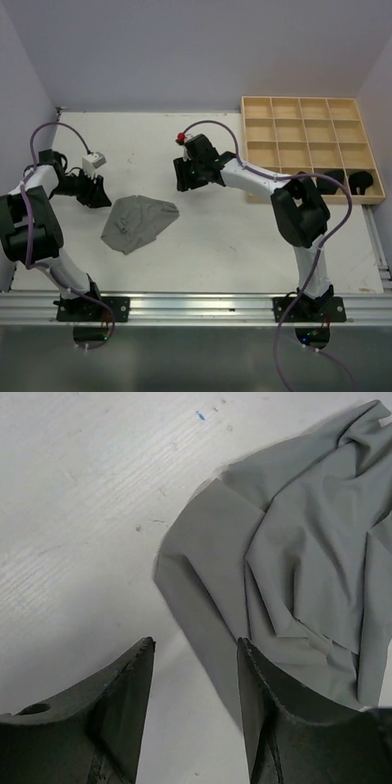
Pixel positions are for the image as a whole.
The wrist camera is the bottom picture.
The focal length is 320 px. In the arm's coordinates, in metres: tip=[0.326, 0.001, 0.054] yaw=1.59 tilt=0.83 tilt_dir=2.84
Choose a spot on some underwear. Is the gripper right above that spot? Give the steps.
Underwear: at (315, 563)
Spot straight below the gripper: (175, 626)
Error right in the image ~ 0.102 m
Error up in the image ~ 0.039 m
Image right, in the arm's axes = (cos(yaw), sin(yaw)) = (cos(1.59), sin(1.59)) = (-0.019, 1.000)
Image up, in the arm's axes = (-sin(yaw), cos(yaw)) = (-1.000, -0.019)
Move = error right * image right + error up * image up = 0.102 * (-0.019, 1.000) + 0.039 * (-1.000, -0.019) = (-0.041, 0.101) m
Target = tip + move = (0.326, 0.001) + (-0.041, 0.101) = (0.285, 0.102) m
Distance to move = sqrt((-0.041)**2 + 0.101**2) = 0.109 m
Lined up (within 0.02 m)? 0.109 >= 0.02, so no
